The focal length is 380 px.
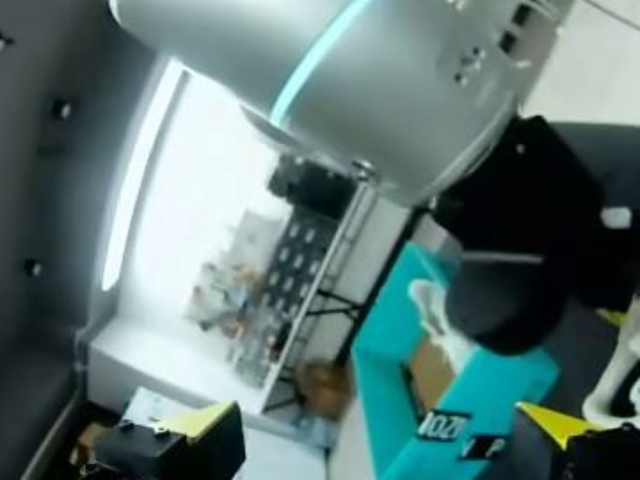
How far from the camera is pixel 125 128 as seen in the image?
9.055 feet

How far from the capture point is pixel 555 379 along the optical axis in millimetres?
419

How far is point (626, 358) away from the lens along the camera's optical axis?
0.857 ft

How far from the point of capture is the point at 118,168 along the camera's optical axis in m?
2.736

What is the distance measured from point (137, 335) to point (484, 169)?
13.130ft

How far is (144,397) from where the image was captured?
2.905m

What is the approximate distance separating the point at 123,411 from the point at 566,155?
4088mm

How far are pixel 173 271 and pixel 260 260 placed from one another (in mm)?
1058

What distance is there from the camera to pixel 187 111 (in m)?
3.039

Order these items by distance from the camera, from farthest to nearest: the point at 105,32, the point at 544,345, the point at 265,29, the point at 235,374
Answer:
the point at 235,374, the point at 105,32, the point at 544,345, the point at 265,29

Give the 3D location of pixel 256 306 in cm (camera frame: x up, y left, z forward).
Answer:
(-60.6, 59.2, 341.0)

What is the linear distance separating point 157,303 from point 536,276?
12.946ft

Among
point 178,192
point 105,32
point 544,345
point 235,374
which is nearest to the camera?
point 544,345

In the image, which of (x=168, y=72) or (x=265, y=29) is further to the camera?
(x=168, y=72)

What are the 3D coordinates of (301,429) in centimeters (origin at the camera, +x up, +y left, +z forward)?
(-171.3, 21.7, 312.5)

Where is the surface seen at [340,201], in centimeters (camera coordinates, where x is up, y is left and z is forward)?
(29.0, -15.2, 284.6)

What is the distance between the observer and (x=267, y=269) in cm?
299.7

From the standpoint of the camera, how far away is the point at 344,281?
3.455m

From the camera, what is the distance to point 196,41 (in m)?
0.129

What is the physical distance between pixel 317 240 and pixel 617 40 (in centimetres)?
255.3

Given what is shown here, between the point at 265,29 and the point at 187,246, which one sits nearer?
the point at 265,29

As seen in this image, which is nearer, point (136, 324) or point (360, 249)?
point (360, 249)

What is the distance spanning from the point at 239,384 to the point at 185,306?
3.088ft
